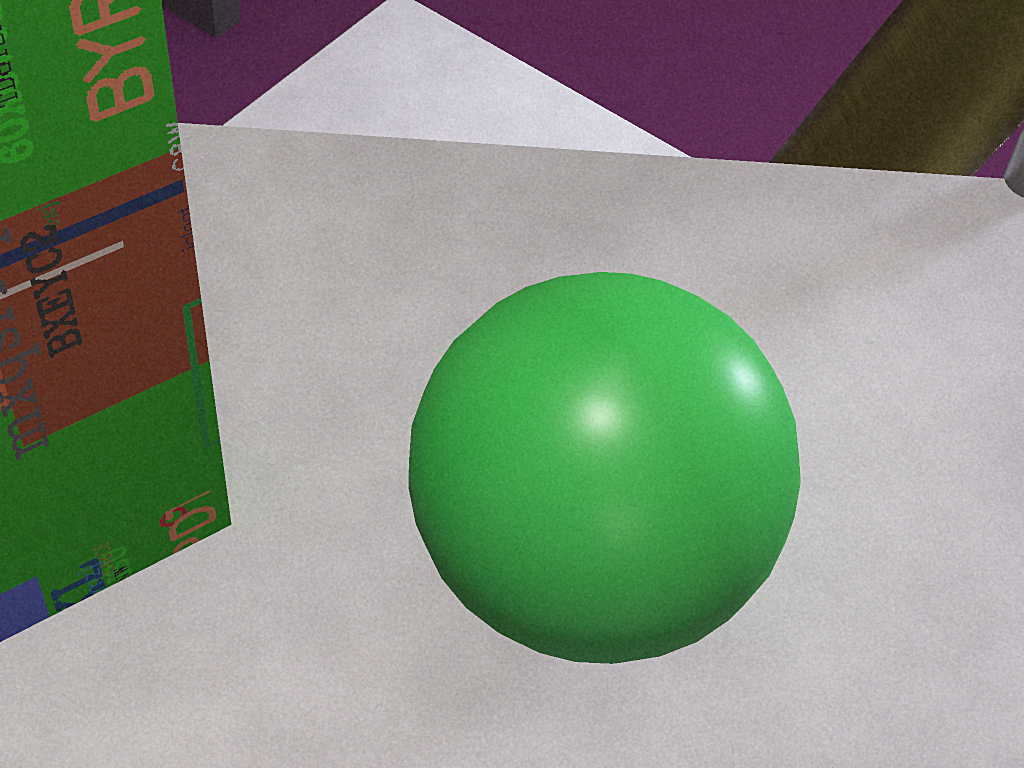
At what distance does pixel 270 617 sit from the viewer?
33.2 cm

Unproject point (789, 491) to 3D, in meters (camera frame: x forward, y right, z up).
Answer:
(0.297, 0.049, -0.019)

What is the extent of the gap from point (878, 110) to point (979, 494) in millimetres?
188

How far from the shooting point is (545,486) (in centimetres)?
28.0

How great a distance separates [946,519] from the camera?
0.356m

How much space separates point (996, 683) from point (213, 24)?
6.252 feet

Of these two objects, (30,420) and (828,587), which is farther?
(828,587)

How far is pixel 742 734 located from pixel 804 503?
0.185 ft

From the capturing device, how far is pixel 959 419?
1.221 ft

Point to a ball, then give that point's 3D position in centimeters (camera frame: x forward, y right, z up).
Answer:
(604, 467), at (27.8, 1.5, -1.4)

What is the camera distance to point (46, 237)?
0.836 ft

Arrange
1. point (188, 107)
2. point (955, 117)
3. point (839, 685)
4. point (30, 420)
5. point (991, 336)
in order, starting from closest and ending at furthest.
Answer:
point (30, 420) → point (839, 685) → point (991, 336) → point (955, 117) → point (188, 107)

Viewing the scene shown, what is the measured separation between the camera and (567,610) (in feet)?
0.943

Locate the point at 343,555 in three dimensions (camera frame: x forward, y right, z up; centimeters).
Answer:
(34.1, -3.4, -3.5)

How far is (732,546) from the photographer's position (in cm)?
28.7

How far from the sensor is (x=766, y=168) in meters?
0.416

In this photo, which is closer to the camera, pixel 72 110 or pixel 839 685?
pixel 72 110
